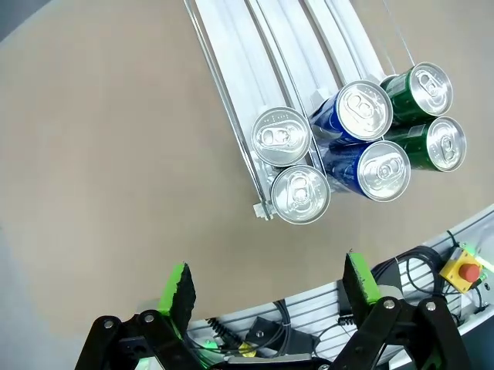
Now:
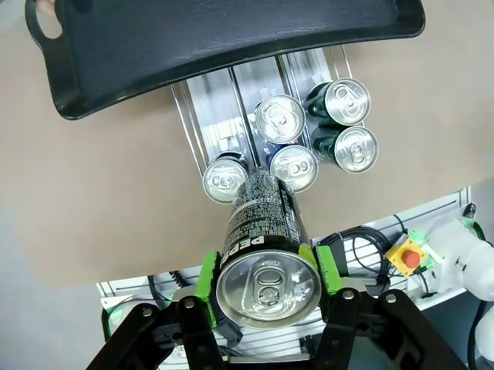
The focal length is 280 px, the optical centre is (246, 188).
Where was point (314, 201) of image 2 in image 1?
[379, 219]
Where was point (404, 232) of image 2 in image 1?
[457, 246]
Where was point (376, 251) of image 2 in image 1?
[429, 270]
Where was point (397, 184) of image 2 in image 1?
[459, 191]
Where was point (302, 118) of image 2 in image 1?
[389, 109]
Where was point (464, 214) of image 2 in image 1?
out of view
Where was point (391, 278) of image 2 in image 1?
[446, 297]
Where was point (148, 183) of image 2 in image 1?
[182, 211]
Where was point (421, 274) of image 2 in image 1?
[477, 287]
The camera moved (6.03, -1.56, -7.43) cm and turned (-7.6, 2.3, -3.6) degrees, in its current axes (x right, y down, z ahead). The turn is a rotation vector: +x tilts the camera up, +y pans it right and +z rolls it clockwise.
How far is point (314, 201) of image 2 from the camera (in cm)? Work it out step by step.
In image 1: (379, 219)
Lens distortion: too large to triangulate
Estimated depth ≈ 45.0 cm
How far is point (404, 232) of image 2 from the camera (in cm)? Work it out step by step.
In image 1: (457, 246)
Lens distortion: too large to triangulate
Estimated depth ≈ 61.4 cm
